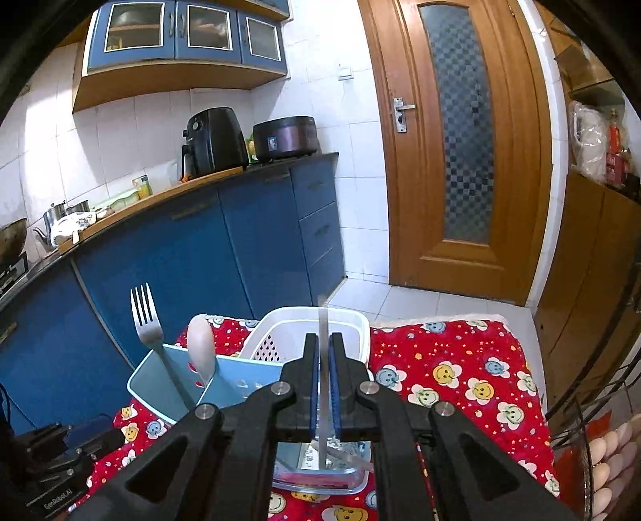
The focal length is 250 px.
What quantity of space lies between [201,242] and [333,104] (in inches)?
39.42

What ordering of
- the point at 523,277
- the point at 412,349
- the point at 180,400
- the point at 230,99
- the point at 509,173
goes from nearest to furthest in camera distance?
the point at 180,400
the point at 412,349
the point at 509,173
the point at 523,277
the point at 230,99

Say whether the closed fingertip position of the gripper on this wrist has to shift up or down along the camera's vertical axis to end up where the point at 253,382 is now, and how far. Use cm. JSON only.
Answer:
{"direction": "down", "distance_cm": 4.6}

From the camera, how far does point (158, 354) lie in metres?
0.18

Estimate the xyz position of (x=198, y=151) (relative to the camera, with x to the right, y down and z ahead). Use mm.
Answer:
(-478, -494, 776)

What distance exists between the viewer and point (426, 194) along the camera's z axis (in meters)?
1.08

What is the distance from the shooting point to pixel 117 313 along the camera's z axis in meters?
0.44

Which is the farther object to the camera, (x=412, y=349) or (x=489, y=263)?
(x=489, y=263)

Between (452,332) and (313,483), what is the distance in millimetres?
272

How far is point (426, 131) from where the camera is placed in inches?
36.15

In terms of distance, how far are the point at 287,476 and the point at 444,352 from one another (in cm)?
25.1

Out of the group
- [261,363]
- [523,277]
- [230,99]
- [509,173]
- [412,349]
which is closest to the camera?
[261,363]

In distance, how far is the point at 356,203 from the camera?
51.92 inches

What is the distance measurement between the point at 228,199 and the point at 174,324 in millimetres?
408

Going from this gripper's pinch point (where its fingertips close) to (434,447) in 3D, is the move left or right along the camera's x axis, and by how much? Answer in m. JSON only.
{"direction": "right", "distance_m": 0.030}

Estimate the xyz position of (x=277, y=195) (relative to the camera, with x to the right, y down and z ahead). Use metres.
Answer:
(-0.170, -0.323, 0.908)

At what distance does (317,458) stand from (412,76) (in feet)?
4.36

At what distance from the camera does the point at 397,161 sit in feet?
3.49

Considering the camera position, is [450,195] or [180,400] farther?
[450,195]

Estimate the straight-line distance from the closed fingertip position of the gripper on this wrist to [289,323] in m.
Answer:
0.19

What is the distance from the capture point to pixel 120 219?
401 mm

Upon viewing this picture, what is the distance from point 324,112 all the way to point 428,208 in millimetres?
754

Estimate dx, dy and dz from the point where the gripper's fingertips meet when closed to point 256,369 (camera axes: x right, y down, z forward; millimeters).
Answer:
(-49, 30, 39)

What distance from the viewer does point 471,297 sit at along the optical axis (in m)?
1.22

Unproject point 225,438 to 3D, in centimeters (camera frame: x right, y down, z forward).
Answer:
(-2.8, 4.7, 5.7)

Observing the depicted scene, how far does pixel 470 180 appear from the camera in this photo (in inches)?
37.12

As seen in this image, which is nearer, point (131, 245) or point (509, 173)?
point (131, 245)
